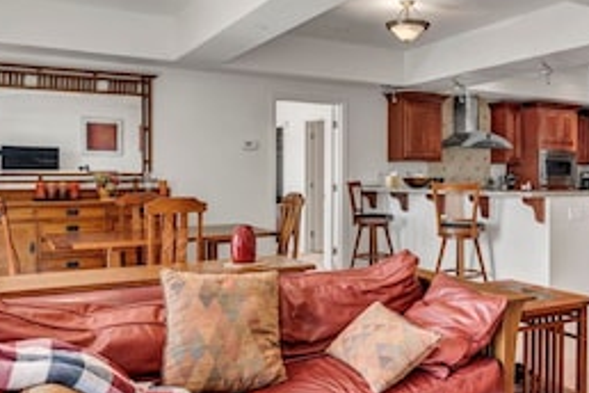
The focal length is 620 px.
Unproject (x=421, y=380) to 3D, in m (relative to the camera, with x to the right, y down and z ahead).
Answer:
(0.48, 0.68, 2.24)

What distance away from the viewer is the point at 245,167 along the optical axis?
682 cm

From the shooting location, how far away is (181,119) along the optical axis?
258 inches

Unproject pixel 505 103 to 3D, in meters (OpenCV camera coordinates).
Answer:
(2.97, -1.29, 8.15)

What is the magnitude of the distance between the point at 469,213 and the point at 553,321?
3.45 metres

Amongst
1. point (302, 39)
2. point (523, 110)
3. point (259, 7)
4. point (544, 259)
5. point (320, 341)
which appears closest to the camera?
point (320, 341)

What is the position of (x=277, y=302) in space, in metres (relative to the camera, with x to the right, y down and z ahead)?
(-0.04, 0.42, 2.49)

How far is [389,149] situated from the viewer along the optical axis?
767 centimetres

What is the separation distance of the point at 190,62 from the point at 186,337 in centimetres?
430

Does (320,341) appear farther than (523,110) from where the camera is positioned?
No

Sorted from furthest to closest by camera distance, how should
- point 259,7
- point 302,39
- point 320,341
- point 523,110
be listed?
1. point 523,110
2. point 302,39
3. point 259,7
4. point 320,341

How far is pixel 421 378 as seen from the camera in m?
2.26

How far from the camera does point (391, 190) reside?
22.1 ft

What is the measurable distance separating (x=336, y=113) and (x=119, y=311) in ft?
17.5

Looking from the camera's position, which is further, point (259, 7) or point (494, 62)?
point (494, 62)

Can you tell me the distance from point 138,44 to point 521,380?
435 cm

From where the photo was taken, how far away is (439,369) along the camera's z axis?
2282mm

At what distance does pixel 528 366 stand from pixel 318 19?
3867mm

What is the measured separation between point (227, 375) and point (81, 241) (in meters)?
2.47

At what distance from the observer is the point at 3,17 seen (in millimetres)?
5362

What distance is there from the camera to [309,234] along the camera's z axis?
29.4ft

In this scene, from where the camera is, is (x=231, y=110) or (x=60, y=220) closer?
(x=60, y=220)

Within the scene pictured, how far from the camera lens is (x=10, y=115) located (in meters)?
5.96
